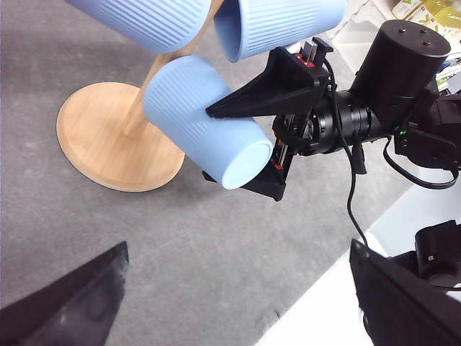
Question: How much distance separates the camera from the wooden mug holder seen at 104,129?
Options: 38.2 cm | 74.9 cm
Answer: 38.2 cm

